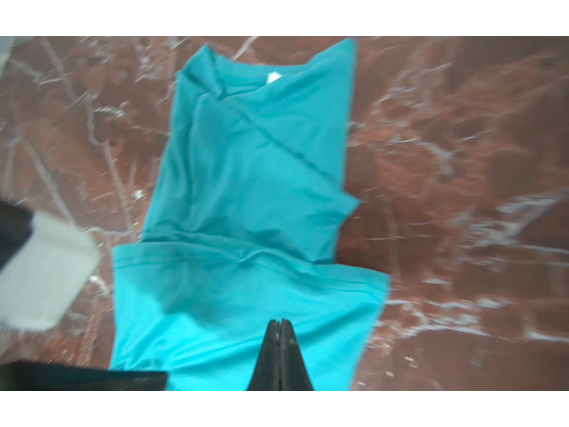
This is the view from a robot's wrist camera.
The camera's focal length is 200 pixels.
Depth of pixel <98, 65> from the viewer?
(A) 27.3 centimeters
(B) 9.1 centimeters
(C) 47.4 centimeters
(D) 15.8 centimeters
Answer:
(A)
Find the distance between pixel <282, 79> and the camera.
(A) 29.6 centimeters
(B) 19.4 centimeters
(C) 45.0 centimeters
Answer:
(B)
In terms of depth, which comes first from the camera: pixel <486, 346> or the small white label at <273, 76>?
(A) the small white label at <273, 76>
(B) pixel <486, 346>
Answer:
(B)
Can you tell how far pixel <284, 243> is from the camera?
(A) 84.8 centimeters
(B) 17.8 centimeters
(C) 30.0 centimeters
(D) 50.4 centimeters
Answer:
(B)
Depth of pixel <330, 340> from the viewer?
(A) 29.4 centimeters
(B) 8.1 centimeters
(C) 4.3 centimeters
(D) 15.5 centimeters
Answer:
(D)
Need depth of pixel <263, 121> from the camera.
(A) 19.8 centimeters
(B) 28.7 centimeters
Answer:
(A)
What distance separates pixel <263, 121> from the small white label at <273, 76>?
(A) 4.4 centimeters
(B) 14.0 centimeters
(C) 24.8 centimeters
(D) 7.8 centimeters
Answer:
(A)
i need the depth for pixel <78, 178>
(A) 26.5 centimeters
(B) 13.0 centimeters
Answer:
(A)
